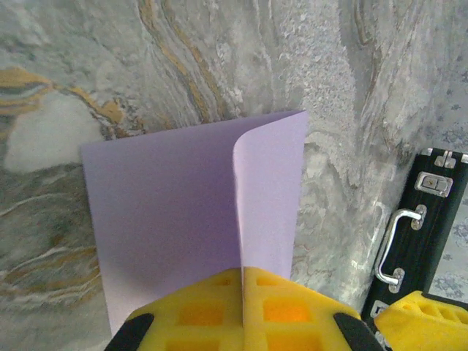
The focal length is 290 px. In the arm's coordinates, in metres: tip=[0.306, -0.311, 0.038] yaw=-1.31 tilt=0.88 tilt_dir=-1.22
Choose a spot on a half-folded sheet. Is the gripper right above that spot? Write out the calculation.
Half-folded sheet: pixel (169, 212)
Going straight down, the gripper lands at: (204, 262)
Offset right in the image: about -0.011 m
Offset up in the image: about 0.025 m
Image right, in the arm's axes = (cos(yaw), sin(yaw)) = (cos(-1.31), sin(-1.31)) = (0.258, -0.966)
Image up, in the arm's axes = (-sin(yaw), cos(yaw)) = (0.966, 0.258)
Move = offset right * image right + offset up * image up = -0.011 * (0.258, -0.966) + 0.025 * (0.966, 0.258) = (0.021, 0.017) m
Goal = tip + move = (0.306, -0.311) + (0.021, 0.017) = (0.327, -0.294) m
Length of the move = sqrt(0.021^2 + 0.017^2) = 0.027 m
Lined up (within 0.02 m)? 0.027 >= 0.02, so no
